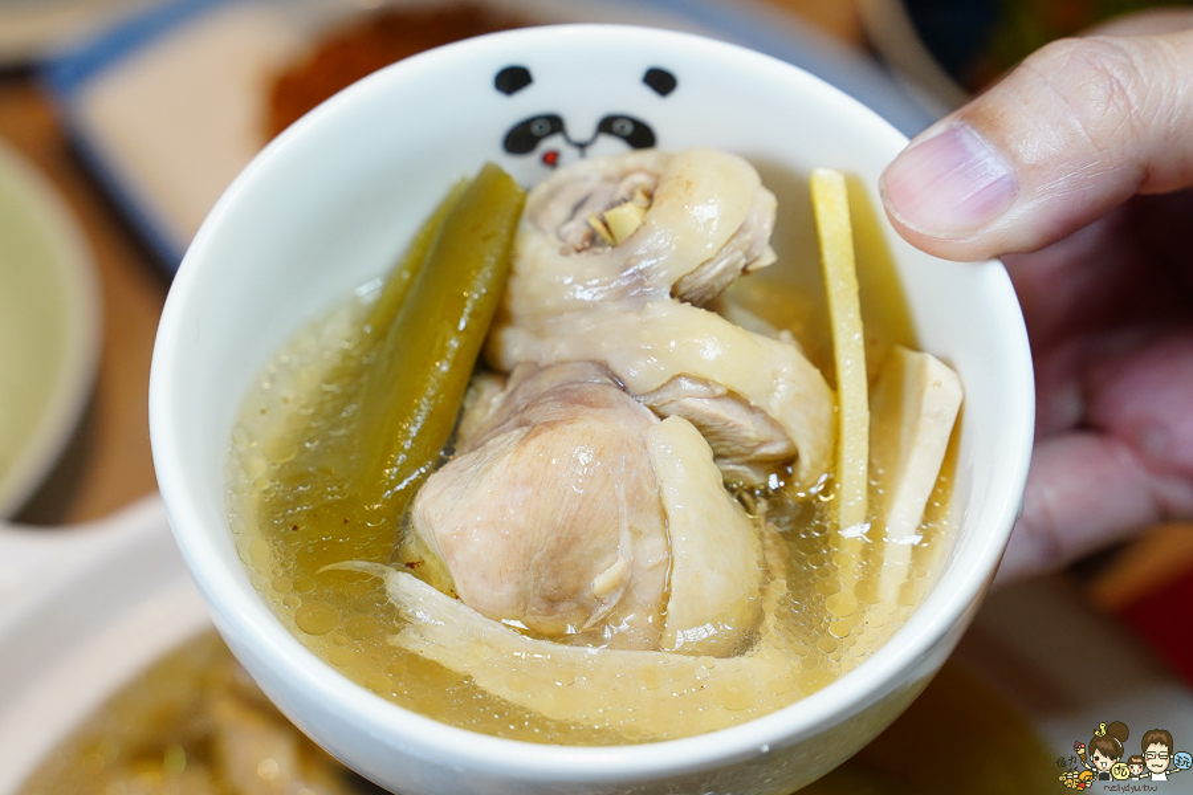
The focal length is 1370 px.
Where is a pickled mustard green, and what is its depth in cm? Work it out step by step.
Position in the image: (398, 379)
Edge pixels: (310, 562), (501, 172)
Size in the image = √((501 − 310)² + (562 − 172)²) = 434 px
True size ≈ 5.8 cm
Depth = focal length × true size ÷ size in the image = 1370 × 5.8 ÷ 434 = 18.3 cm
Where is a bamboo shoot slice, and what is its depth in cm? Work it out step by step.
Position in the image: (590, 669)
Edge pixels: (332, 566), (785, 705)
Size in the image = √((785 − 332)² + (705 − 566)²) = 474 px
True size ≈ 5.4 cm
Depth = focal length × true size ÷ size in the image = 1370 × 5.4 ÷ 474 = 15.6 cm
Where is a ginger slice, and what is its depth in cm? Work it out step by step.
Position in the image: (847, 379)
Edge pixels: (835, 172), (855, 610)
Size in the image = √((855 − 835)² + (610 − 172)²) = 438 px
True size ≈ 5.7 cm
Depth = focal length × true size ÷ size in the image = 1370 × 5.7 ÷ 438 = 17.8 cm
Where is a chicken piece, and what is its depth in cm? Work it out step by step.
Position in the image: (659, 304)
Edge pixels: (542, 184), (826, 460)
Size in the image = √((826 − 542)² + (460 − 184)²) = 396 px
True size ≈ 5.1 cm
Depth = focal length × true size ÷ size in the image = 1370 × 5.1 ÷ 396 = 17.6 cm
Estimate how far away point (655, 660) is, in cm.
15.9
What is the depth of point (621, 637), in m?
0.162
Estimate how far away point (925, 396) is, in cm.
17.2
